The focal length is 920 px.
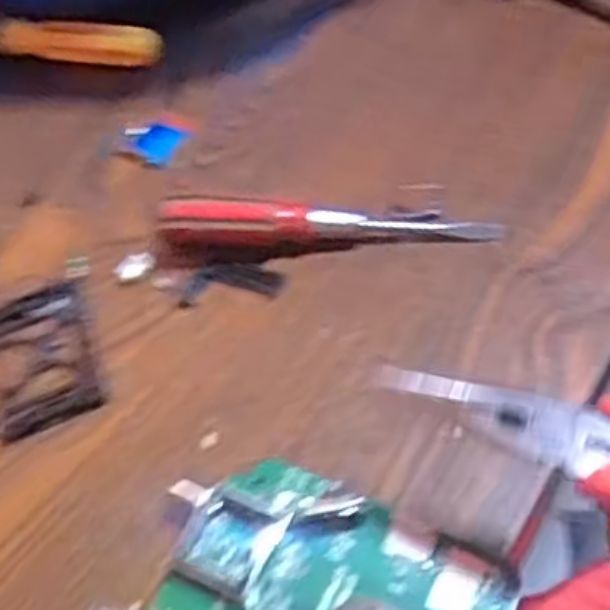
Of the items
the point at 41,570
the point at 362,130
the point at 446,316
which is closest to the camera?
the point at 41,570

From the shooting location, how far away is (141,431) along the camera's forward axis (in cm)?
35.8

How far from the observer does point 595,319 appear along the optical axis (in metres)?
0.35

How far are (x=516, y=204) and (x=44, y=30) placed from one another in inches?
10.37

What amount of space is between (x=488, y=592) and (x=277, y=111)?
0.24m

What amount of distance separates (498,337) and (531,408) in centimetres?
9.1

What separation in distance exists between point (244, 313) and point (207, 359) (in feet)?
0.08

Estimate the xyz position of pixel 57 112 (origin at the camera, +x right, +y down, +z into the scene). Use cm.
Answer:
(-12.3, -9.7, 46.8)

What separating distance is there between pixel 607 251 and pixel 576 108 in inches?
3.28

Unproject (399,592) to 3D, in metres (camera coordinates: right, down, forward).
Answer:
(0.031, 0.090, 0.308)

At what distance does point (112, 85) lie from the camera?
0.47 m

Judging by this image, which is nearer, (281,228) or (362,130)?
(281,228)

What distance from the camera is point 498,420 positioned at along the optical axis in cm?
27.1

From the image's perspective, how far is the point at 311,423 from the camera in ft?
1.15

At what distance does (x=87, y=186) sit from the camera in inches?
17.25

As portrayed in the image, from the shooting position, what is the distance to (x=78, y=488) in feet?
1.15

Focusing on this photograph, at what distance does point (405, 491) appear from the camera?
1.095ft

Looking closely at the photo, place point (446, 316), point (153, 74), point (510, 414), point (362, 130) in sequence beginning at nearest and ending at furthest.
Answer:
point (510, 414)
point (446, 316)
point (362, 130)
point (153, 74)

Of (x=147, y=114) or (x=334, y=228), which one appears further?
(x=147, y=114)

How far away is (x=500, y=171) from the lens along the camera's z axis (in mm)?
409

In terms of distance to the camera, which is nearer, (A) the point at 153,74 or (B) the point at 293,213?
(B) the point at 293,213

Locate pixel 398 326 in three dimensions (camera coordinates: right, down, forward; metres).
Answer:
(0.037, 0.008, 0.370)

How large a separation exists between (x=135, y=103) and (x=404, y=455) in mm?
232
